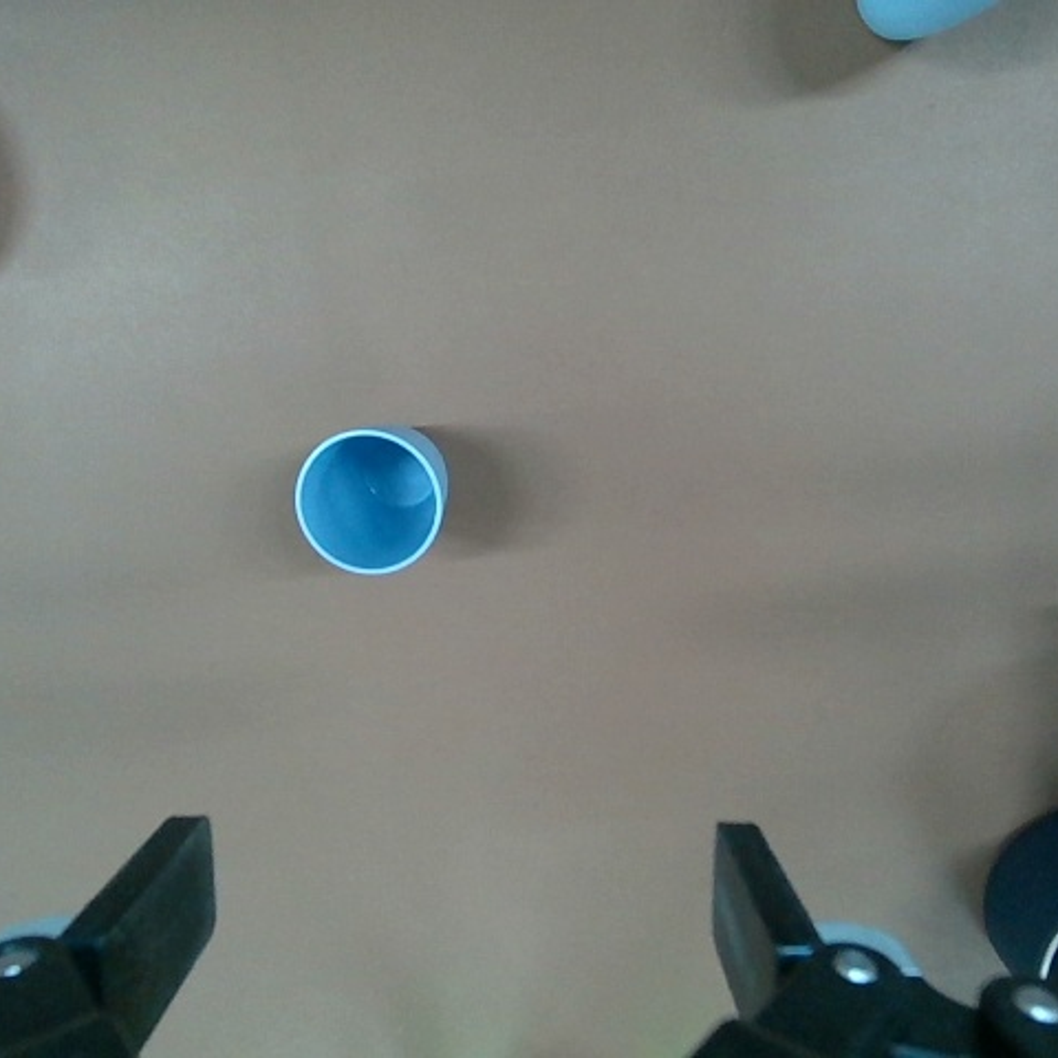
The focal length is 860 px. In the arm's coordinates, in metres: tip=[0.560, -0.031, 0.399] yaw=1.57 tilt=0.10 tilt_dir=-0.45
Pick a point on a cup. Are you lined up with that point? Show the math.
Cup: pixel (373, 486)
Where the gripper would land: (533, 495)
Offset right in the image: about -0.104 m
Offset up in the image: about 0.007 m
Image right, in the arm's axes = (cos(yaw), sin(yaw)) = (cos(1.57), sin(1.57)) = (0.001, 1.000)
Image up, in the arm's axes = (-sin(yaw), cos(yaw)) = (-1.000, 0.001)
Move = offset right * image right + offset up * image up = -0.104 * (0.001, 1.000) + 0.007 * (-1.000, 0.001) = (-0.007, -0.104) m
Goal = tip + move = (0.560, -0.031) + (-0.007, -0.104) = (0.553, -0.135) m
Length of the move = sqrt((-0.007)^2 + (-0.104)^2) = 0.104 m
Lined up (within 0.02 m)? 0.104 >= 0.02, so no
